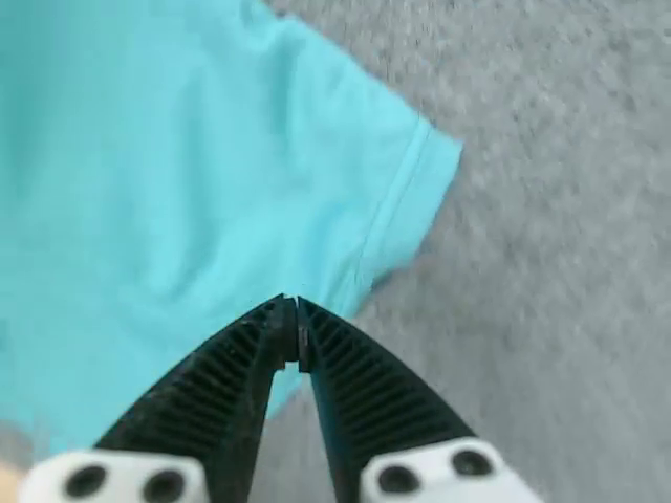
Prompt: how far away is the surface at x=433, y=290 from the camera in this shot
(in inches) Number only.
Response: 9.9

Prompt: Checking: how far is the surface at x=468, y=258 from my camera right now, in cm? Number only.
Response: 25.3

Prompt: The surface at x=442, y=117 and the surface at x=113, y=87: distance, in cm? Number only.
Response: 15.2

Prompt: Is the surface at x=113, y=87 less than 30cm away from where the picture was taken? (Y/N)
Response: Y

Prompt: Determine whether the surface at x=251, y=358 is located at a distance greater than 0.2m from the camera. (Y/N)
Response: N

